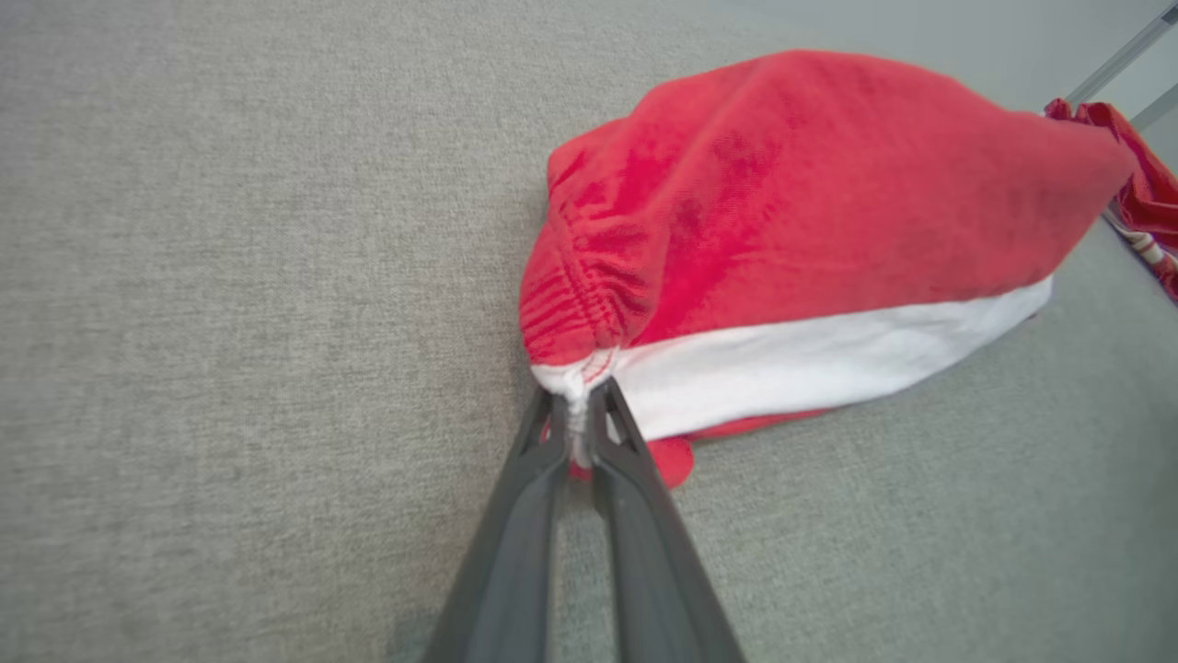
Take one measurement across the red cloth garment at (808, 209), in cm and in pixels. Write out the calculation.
True size ≈ 11.3 cm
Edges: (747, 62), (886, 394)
Size in pixels = √((886 - 747)² + (394 - 62)²) = 360 px
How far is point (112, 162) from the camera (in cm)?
12.0
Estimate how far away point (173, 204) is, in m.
0.119
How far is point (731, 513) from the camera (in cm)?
12.9
